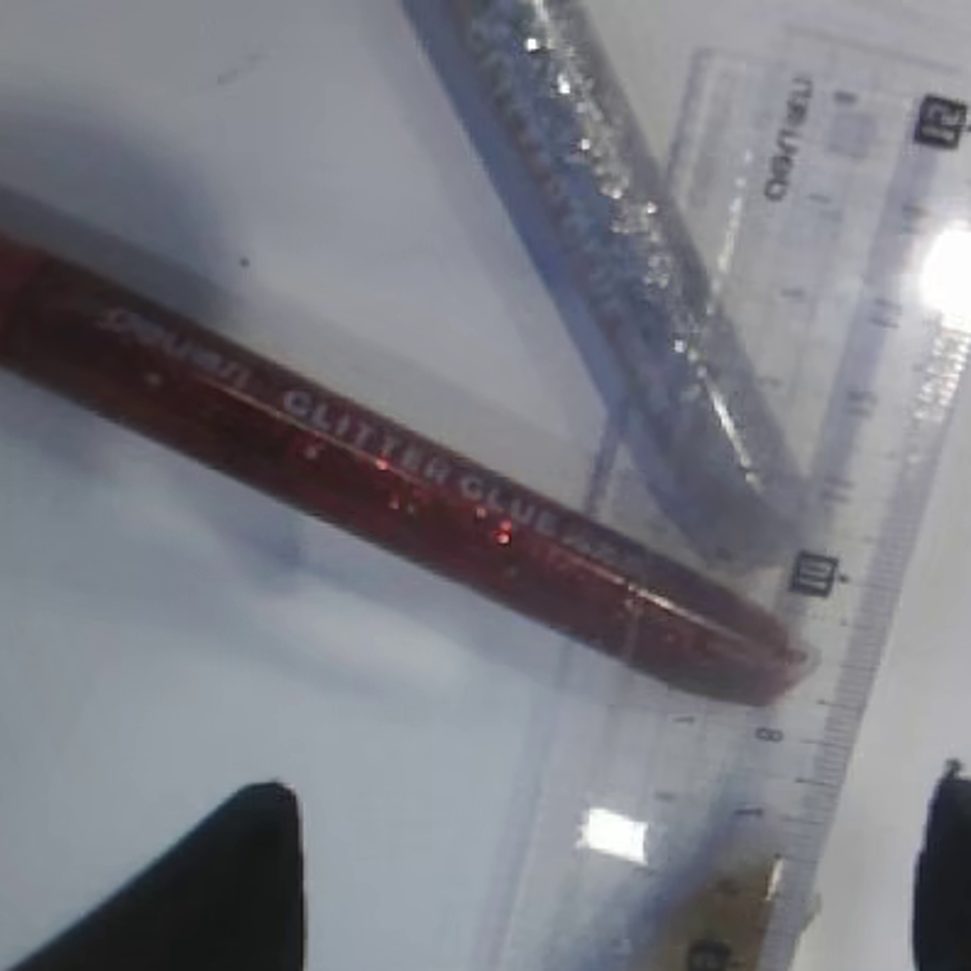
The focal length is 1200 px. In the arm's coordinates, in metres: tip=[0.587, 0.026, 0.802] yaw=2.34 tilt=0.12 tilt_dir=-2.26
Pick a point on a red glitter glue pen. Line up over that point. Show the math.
Red glitter glue pen: pixel (33, 311)
Going straight down, the gripper lands at: (614, 742)
Gap right in the picture ≈ -0.063 m
Gap up in the picture ≈ 0.053 m
Picture right, in the arm's axes = (cos(yaw), sin(yaw)) = (cos(2.34), sin(2.34)) = (-0.696, 0.718)
Picture up, in the arm's axes = (-sin(yaw), cos(yaw)) = (-0.718, -0.696)
Move = gap right × picture right + gap up × picture up = -0.063 × (-0.696, 0.718) + 0.053 × (-0.718, -0.696) = (0.006, -0.082) m
New position = tip + move = (0.587, 0.026) + (0.006, -0.082) = (0.593, -0.056) m
Distance to move = √(0.006² + (-0.082)²) = 0.082 m
Lined up already (within 0.02 m)? 0.082 ≥ 0.02, so no
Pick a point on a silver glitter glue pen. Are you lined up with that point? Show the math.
Silver glitter glue pen: pixel (522, 62)
Going straight down, the gripper lands at: (614, 742)
Gap right in the picture ≈ -0.011 m
Gap up in the picture ≈ 0.079 m
Picture right, in the arm's axes = (cos(yaw), sin(yaw)) = (cos(2.34), sin(2.34)) = (-0.696, 0.718)
Picture up, in the arm's axes = (-sin(yaw), cos(yaw)) = (-0.718, -0.696)
Move = gap right × picture right + gap up × picture up = -0.011 × (-0.696, 0.718) + 0.079 × (-0.718, -0.696) = (-0.049, -0.063) m
New position = tip + move = (0.587, 0.026) + (-0.049, -0.063) = (0.538, -0.037) m
Distance to move = √((-0.049)² + (-0.063)²) = 0.080 m
Lined up (within 0.02 m)? 0.080 ≥ 0.02, so no
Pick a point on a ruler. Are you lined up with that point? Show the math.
Ruler: pixel (847, 177)
Going straight down, the gripper lands at: (614, 742)
Gap right in the picture ≈ 0.024 m
Gap up in the picture ≈ 0.068 m
Picture right, in the arm's axes = (cos(yaw), sin(yaw)) = (cos(2.34), sin(2.34)) = (-0.696, 0.718)
Picture up, in the arm's axes = (-sin(yaw), cos(yaw)) = (-0.718, -0.696)
Move = gap right × picture right + gap up × picture up = 0.024 × (-0.696, 0.718) + 0.068 × (-0.718, -0.696) = (-0.066, -0.030) m
New position = tip + move = (0.587, 0.026) + (-0.066, -0.030) = (0.521, -0.004) m
Distance to move = √((-0.066)² + (-0.030)²) = 0.072 m
Lined up (within 0.02 m)? 0.072 ≥ 0.02, so no
